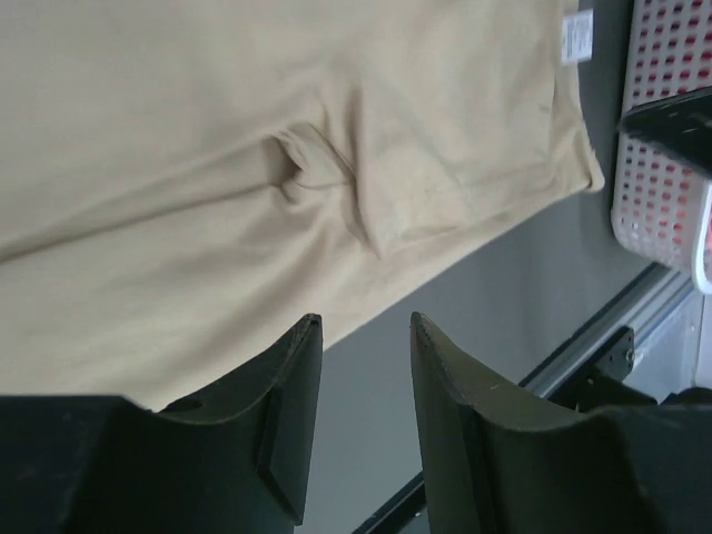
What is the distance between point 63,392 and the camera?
18.5 centimetres

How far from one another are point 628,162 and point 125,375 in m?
0.416

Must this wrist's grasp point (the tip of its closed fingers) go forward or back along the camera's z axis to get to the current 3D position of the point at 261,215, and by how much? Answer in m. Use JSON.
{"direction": "forward", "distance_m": 0.065}

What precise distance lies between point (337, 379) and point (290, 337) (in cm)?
16.6

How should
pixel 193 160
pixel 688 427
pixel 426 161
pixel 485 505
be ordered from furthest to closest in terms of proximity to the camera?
pixel 426 161, pixel 193 160, pixel 485 505, pixel 688 427

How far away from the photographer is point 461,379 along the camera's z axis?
8.7 cm

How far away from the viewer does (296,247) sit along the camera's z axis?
230 millimetres

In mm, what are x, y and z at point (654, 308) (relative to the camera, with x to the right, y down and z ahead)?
(367, 51, 538)

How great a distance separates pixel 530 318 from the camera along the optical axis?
386 millimetres

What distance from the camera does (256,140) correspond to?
202mm

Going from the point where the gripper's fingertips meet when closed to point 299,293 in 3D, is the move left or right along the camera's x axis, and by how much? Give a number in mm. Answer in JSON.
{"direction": "left", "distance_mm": 35}

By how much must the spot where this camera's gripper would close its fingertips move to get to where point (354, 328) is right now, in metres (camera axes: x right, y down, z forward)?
(-0.006, 0.019, 0.120)

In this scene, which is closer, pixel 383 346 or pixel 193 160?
pixel 193 160

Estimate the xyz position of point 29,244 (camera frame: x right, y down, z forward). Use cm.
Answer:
(-12.8, -0.9, 16.5)

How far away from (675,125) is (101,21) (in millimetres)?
288

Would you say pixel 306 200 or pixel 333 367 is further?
pixel 333 367

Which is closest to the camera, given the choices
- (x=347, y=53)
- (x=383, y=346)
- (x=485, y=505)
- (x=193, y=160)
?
(x=485, y=505)

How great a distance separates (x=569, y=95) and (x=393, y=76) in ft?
0.563

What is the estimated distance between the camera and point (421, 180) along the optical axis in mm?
265

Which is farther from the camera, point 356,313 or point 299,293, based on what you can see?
point 356,313

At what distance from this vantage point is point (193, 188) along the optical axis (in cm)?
19.4

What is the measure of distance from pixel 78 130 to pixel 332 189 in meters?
0.115

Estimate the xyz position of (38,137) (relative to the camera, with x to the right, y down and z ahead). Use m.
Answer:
(-0.119, -0.048, 0.159)

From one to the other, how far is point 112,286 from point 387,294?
0.154 meters

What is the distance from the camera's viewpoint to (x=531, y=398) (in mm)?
77

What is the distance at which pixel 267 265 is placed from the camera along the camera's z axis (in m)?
0.223

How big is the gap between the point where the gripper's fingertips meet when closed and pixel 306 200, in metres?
0.097
